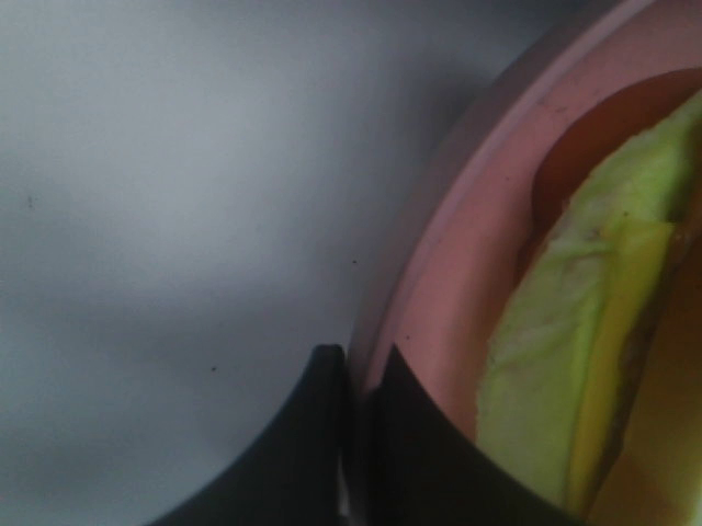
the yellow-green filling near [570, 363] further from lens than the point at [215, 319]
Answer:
no
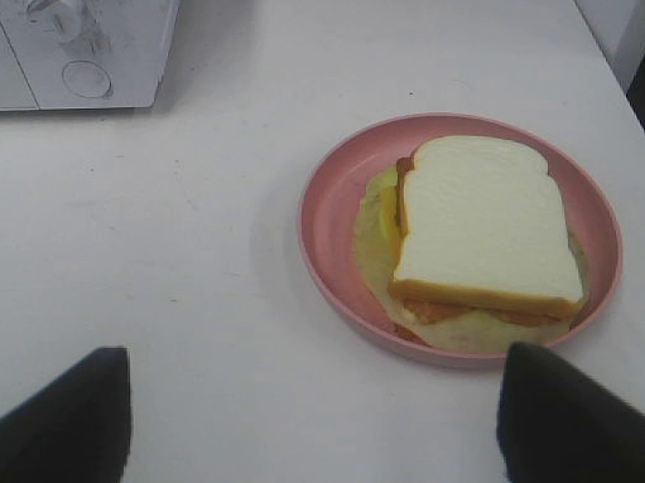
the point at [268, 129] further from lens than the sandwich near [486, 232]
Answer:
yes
